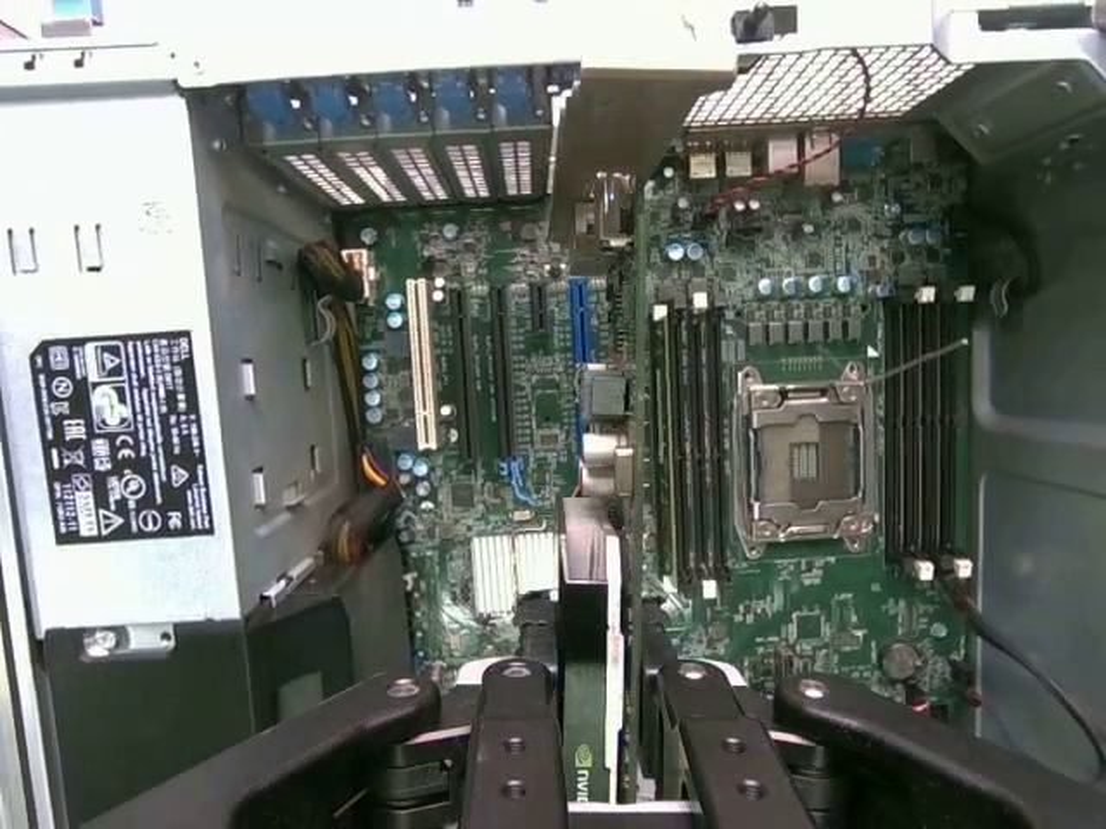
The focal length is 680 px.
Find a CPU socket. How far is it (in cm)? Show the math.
Pixel: (804, 439)
Opposite edges: (801, 384), (807, 539)
Apparent size = √((807 − 801)² + (539 − 384)²) = 155 px
True size ≈ 8.2 cm
Depth = focal length × true size / apparent size = 680 × 8.2 / 155 = 36.0 cm
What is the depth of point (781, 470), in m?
0.358
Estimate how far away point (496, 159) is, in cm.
27.2
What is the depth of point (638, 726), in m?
0.121
